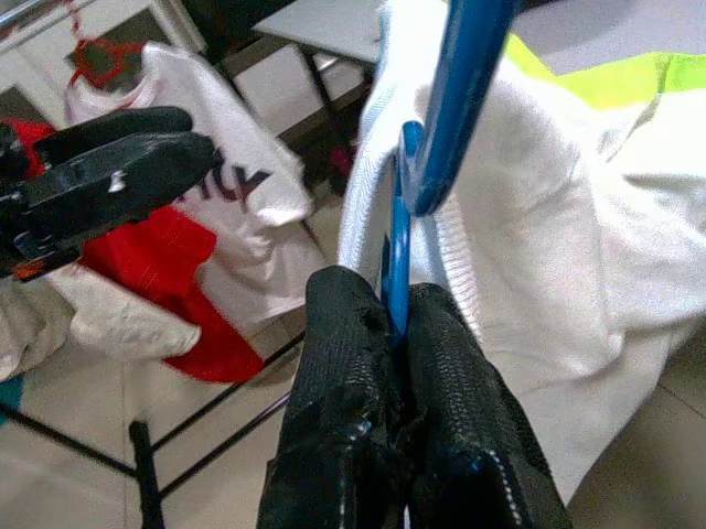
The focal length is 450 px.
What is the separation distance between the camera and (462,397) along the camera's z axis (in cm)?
6.1

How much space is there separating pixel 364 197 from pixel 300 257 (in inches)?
30.88

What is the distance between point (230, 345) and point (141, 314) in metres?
0.209

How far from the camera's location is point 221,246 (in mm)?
818

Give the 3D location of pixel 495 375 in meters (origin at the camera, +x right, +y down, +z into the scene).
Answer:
(0.022, 0.017, 0.068)

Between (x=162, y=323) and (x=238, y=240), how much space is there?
0.205 metres

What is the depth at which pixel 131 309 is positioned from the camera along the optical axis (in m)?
0.776

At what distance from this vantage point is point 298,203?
0.793 meters

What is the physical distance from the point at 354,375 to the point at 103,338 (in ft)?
2.814

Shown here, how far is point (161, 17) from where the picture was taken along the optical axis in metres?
0.816

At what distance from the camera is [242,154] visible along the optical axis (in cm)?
73.8

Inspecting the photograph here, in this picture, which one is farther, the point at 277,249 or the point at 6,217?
the point at 277,249

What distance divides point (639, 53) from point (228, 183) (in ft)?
2.025

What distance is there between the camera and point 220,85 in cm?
68.5

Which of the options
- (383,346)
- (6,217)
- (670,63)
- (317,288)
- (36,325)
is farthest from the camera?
(36,325)

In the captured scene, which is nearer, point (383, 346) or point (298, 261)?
point (383, 346)

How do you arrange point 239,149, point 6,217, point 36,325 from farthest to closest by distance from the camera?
point 36,325
point 239,149
point 6,217

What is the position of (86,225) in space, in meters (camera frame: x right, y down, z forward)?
(-0.098, -0.013, 0.162)

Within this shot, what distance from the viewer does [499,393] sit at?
2.50 inches

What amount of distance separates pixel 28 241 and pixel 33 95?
90.3cm

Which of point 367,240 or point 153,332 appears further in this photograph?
point 153,332

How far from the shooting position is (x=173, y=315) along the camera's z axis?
828 mm

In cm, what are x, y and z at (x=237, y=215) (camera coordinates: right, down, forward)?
(-20.5, -8.1, 78.9)
